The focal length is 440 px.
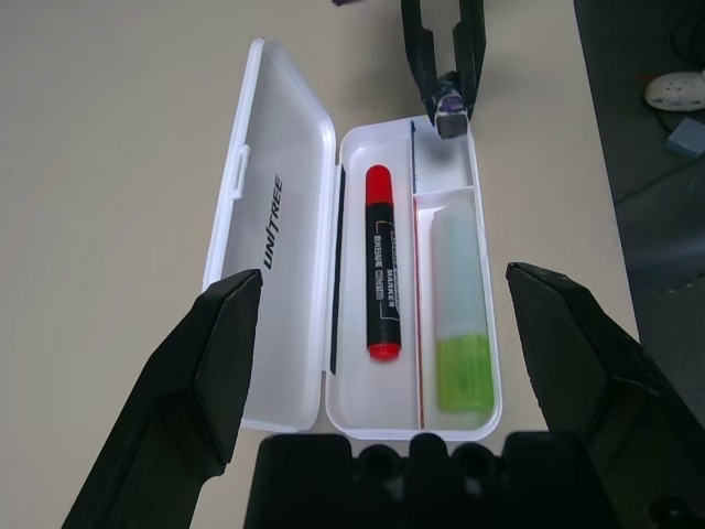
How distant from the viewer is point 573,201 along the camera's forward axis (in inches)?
9.69

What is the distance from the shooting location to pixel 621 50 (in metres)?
1.181

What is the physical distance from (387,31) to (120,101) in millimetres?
253

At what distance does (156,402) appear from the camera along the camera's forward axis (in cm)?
7.5

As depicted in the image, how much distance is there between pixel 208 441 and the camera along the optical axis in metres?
0.086

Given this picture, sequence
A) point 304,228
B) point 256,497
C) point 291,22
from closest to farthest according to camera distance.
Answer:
point 256,497 < point 304,228 < point 291,22

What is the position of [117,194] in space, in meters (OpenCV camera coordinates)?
(-0.188, -0.058, 0.344)

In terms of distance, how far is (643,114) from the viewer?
42.57 inches

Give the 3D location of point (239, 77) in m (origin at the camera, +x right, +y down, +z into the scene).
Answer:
(-0.098, -0.164, 0.374)

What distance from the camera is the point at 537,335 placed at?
0.342ft

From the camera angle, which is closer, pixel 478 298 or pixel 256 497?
pixel 256 497

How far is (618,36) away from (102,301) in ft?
4.747

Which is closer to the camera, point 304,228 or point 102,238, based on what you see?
point 304,228

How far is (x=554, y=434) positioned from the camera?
0.218ft

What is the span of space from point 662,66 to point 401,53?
1152 mm

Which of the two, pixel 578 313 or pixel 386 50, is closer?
pixel 578 313

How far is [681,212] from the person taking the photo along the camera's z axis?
36.2cm

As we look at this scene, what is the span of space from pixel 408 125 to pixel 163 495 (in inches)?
10.44

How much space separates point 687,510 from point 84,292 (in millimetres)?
341

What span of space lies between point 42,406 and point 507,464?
30.8 centimetres

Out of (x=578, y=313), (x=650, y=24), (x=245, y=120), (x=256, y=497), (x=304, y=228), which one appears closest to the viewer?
(x=256, y=497)

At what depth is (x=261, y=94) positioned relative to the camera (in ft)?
0.731

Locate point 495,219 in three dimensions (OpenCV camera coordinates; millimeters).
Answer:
(82, -28, 253)
